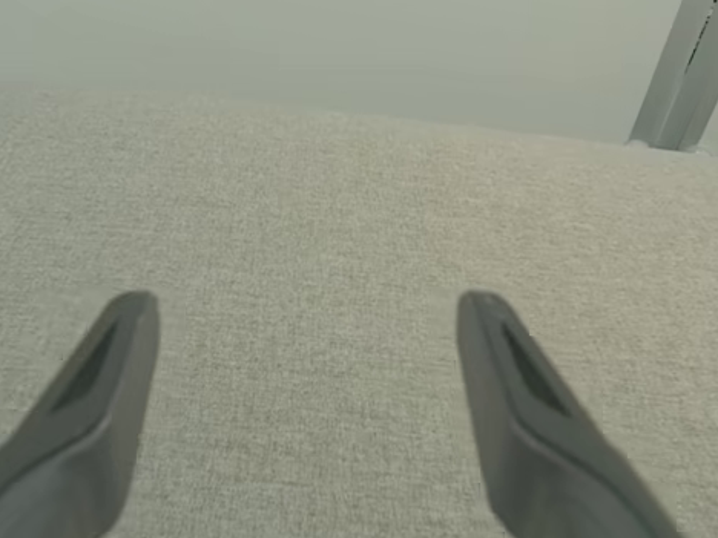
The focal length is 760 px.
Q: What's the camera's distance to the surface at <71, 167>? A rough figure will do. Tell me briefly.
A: Maybe 34 centimeters.
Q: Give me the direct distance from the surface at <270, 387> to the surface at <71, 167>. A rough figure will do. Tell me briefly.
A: Roughly 17 centimeters in a straight line.
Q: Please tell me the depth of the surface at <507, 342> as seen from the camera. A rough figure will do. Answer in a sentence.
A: That's 10 centimeters.
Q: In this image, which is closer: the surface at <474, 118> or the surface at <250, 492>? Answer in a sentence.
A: The surface at <250, 492> sits closer.
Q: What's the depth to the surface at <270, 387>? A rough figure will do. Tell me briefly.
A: Close to 24 centimeters.
